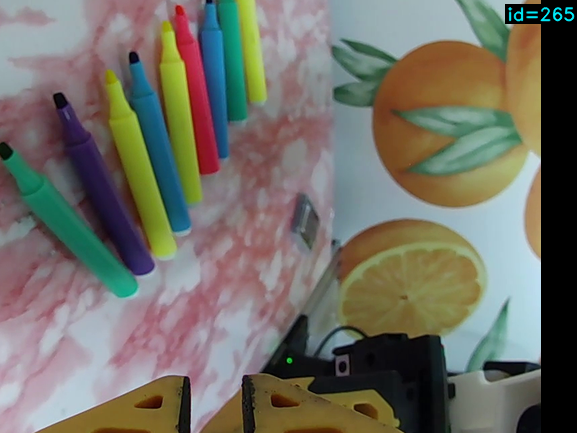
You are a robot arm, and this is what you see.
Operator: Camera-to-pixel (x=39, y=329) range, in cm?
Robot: 19.9 cm
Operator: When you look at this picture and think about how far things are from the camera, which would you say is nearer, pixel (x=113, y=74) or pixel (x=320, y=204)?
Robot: Pixel (x=113, y=74)
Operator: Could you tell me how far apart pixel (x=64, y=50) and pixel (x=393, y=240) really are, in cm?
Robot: 67.4 cm
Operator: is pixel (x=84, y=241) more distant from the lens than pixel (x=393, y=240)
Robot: Nope
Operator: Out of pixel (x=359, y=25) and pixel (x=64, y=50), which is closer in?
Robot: Pixel (x=64, y=50)
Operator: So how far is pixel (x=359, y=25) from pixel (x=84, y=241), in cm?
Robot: 58.9 cm
